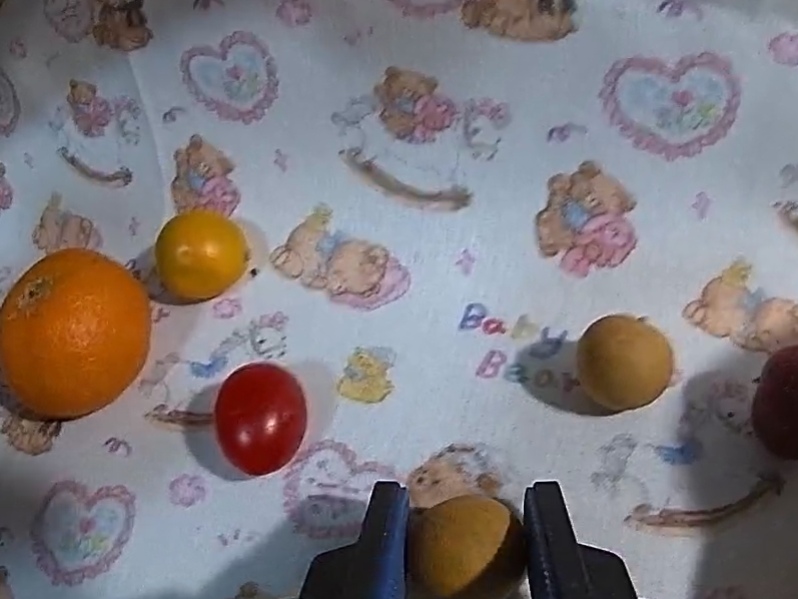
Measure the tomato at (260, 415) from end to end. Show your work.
Real span ≈ 2.6 cm
Endpoints: (251, 363), (271, 472)
Span in pixels = √((271 − 251)² + (472 − 363)²) = 111 px
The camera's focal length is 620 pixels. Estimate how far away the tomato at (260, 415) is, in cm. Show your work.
Depth = focal length × real span ÷ span in pixels = 620 × 2.6 ÷ 111 = 14.5 cm
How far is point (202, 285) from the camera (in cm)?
18.0
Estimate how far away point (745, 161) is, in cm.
15.2
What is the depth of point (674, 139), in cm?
15.4
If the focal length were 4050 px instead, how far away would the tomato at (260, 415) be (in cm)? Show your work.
Depth = focal length × real span ÷ span in pixels = 4050 × 2.6 ÷ 111 = 94.9 cm
